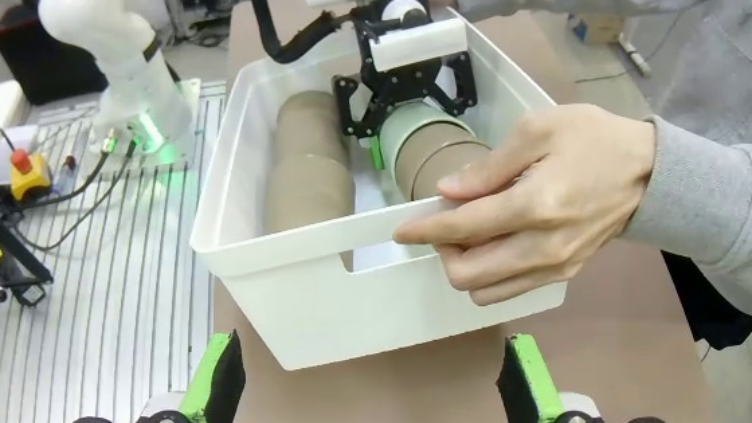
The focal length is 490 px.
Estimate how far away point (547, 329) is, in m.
0.528
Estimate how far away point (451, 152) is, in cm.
35.9
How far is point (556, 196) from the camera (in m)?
0.203
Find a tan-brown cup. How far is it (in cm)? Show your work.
Position in the image: (459, 151)
Endpoints: (412, 192), (477, 142)
Size in pixels = √((477 - 412)² + (192 - 142)²) = 82 px
Actual size ≈ 6.4 cm
Depth = focal length · actual size / size in pixels = 490 · 6.4 / 82 = 38.2 cm
